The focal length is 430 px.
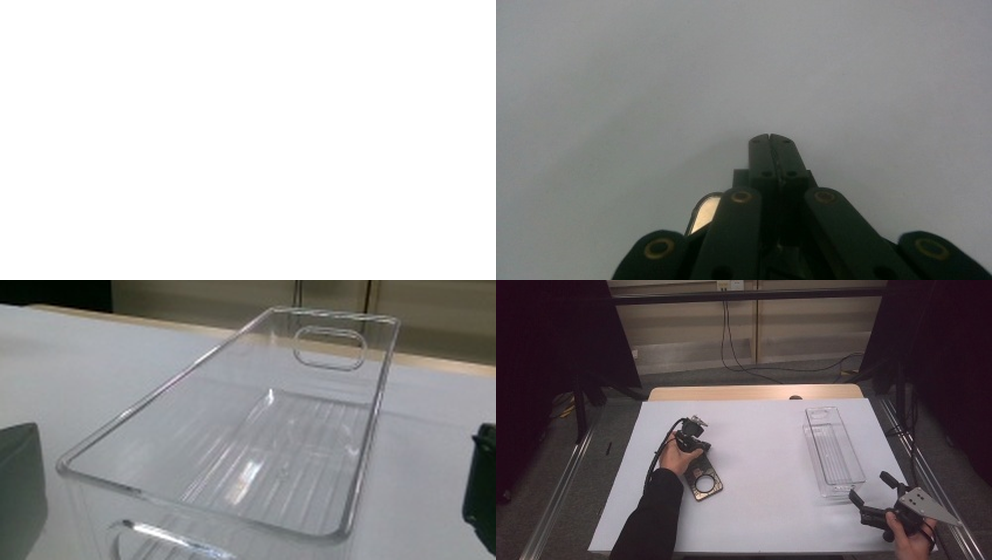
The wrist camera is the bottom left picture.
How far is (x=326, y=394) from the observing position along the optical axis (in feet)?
1.22

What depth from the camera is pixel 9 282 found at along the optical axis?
4.874 ft

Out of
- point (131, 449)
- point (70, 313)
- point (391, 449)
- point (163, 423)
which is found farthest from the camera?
point (70, 313)

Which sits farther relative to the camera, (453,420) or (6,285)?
(6,285)

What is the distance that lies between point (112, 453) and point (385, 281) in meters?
1.45

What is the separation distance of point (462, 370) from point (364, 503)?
1.051ft

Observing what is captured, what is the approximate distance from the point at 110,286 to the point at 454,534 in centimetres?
146.2

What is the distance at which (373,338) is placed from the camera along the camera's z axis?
1.088 feet

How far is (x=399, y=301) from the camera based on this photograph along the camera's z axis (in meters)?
1.46

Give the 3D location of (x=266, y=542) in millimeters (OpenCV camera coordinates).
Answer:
(5, 35, 124)

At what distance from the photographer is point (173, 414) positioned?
217 mm

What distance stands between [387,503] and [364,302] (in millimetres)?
1364

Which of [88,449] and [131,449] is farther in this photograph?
[131,449]

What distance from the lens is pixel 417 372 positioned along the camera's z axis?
0.42 meters

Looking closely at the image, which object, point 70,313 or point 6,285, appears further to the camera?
point 6,285

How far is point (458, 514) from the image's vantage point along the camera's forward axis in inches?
9.53

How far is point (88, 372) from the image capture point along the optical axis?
412mm

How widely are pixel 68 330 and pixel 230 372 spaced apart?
34.3cm

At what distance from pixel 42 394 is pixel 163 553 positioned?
0.766 feet

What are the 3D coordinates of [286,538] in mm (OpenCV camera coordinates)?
(10, 32, 118)

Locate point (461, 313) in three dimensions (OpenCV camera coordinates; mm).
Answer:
(673, -341, 1410)

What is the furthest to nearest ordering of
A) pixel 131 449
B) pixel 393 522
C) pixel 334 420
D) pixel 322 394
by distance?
1. pixel 322 394
2. pixel 334 420
3. pixel 393 522
4. pixel 131 449

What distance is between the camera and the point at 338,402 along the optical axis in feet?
1.18
